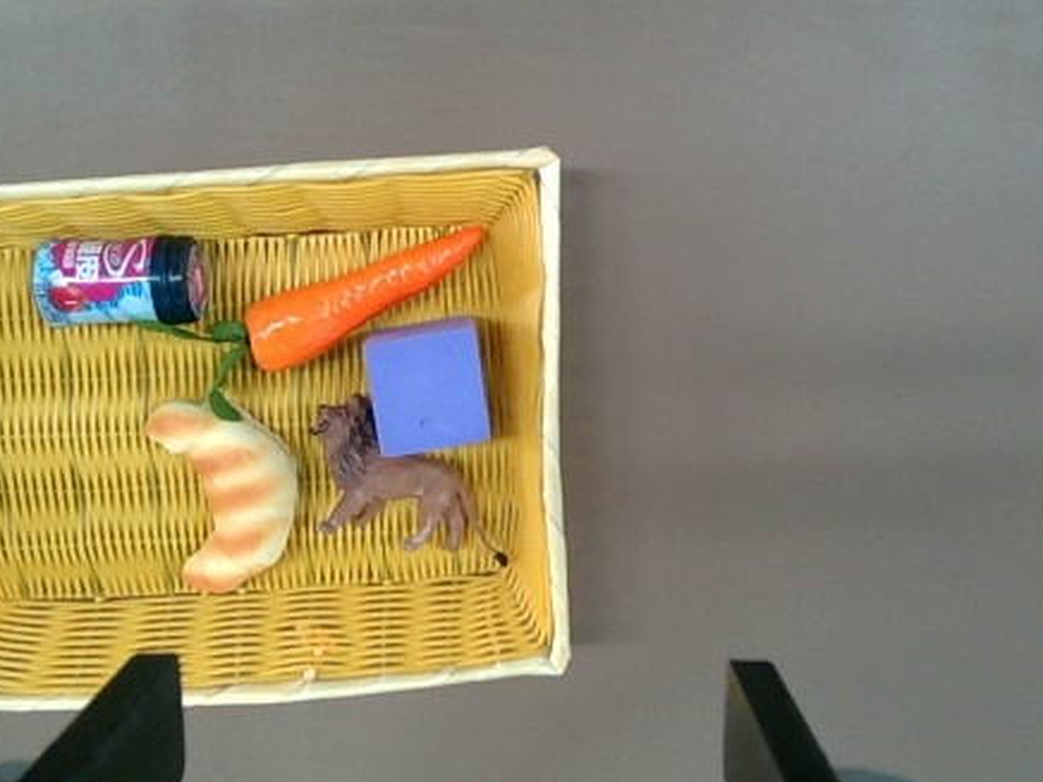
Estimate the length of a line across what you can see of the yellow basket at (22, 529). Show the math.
Actual span ≈ 29.0 cm
Edge pixels: (165, 177), (203, 702)
Apparent span = √((203 - 165)² + (702 - 177)²) = 526 px
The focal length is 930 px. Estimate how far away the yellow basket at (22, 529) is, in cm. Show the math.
Depth = focal length · actual span / apparent span = 930 · 29.0 / 526 = 51.3 cm
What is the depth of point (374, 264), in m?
0.515
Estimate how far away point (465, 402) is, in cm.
49.1
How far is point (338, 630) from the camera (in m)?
0.546
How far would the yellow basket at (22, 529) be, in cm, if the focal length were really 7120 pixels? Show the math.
Depth = focal length · actual span / apparent span = 7120 · 29.0 / 526 = 392.5 cm
